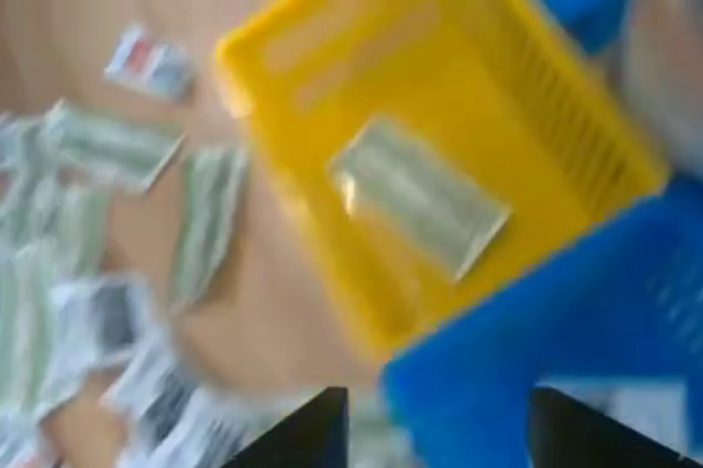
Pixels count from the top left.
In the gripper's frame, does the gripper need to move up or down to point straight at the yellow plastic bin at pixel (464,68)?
Up.
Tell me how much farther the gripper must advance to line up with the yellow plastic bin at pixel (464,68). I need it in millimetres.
188 millimetres.
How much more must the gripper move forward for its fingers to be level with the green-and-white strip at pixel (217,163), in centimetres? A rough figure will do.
19 centimetres.
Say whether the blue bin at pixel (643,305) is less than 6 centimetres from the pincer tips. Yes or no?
No.
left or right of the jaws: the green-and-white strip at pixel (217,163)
Left.
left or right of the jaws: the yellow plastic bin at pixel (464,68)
Right.
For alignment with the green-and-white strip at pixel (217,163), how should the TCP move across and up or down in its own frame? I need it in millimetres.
Left: 99 millimetres, then up: 26 millimetres.
